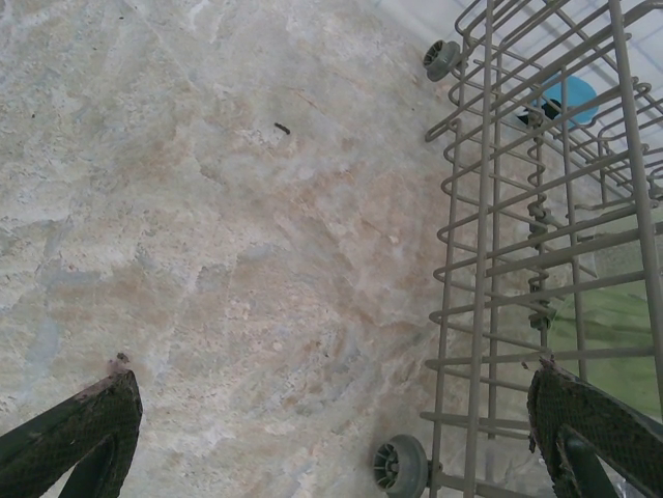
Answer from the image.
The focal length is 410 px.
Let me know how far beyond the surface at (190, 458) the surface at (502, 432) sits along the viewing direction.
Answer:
Roughly 100 mm.
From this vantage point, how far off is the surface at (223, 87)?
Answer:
Roughly 267 mm.
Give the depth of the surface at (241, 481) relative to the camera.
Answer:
Roughly 205 mm.
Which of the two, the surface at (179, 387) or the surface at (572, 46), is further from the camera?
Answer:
The surface at (572, 46).
